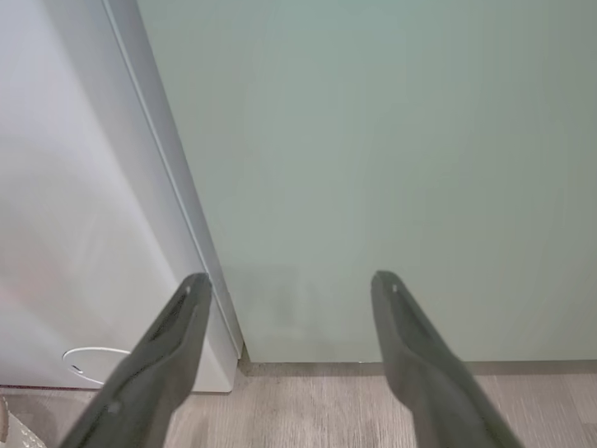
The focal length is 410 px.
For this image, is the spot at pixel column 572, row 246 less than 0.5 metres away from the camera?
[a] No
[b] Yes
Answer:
[b]
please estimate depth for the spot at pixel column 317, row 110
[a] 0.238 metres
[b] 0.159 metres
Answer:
[a]
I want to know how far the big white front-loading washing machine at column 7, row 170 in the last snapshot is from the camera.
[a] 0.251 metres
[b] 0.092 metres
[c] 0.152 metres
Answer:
[a]
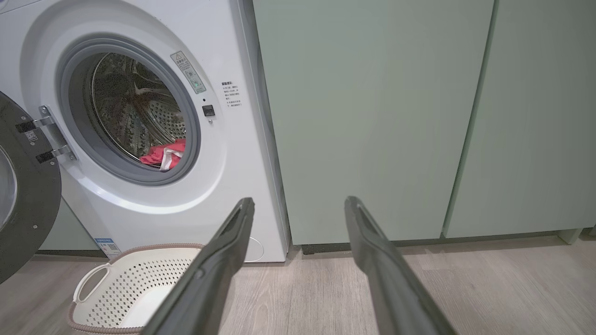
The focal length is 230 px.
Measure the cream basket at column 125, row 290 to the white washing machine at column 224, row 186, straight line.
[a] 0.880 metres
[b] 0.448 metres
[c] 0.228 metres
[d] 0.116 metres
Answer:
[b]
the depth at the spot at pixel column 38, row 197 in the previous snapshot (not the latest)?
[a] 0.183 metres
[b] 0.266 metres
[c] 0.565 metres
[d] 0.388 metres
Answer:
[b]
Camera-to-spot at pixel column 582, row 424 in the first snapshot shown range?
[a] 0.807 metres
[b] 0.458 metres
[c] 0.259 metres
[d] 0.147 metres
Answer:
[b]
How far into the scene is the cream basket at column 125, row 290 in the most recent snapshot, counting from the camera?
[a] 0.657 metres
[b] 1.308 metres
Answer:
[a]
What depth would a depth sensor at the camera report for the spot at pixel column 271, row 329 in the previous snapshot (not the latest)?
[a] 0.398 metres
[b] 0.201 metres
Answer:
[a]
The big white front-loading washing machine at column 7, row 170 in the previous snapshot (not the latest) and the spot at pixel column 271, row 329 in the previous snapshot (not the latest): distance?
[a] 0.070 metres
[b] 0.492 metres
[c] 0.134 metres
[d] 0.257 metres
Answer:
[d]
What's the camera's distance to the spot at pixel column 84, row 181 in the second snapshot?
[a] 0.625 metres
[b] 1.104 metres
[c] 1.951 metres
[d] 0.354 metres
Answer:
[a]
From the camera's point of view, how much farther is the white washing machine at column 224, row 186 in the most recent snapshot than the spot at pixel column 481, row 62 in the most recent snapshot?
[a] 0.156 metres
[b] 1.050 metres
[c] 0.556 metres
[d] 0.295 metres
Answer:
[a]
